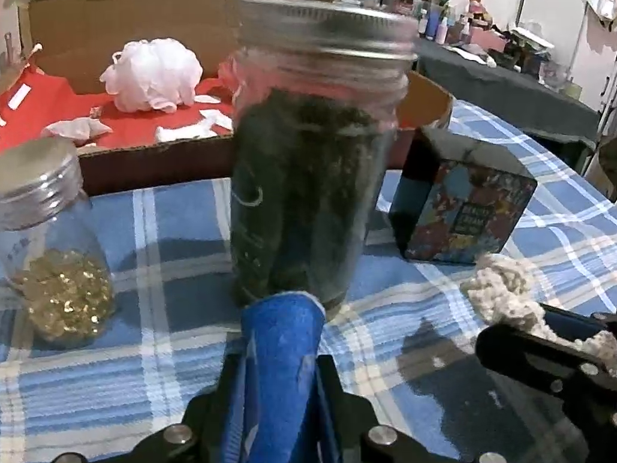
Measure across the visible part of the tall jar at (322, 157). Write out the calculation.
Physical size: about 5.0 cm
Edges: (236, 147), (386, 165)
Size in the image = sqrt((386 - 236)^2 + (165 - 147)^2) = 151 px
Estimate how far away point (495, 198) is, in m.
0.172
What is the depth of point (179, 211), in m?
0.200
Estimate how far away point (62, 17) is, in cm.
28.1
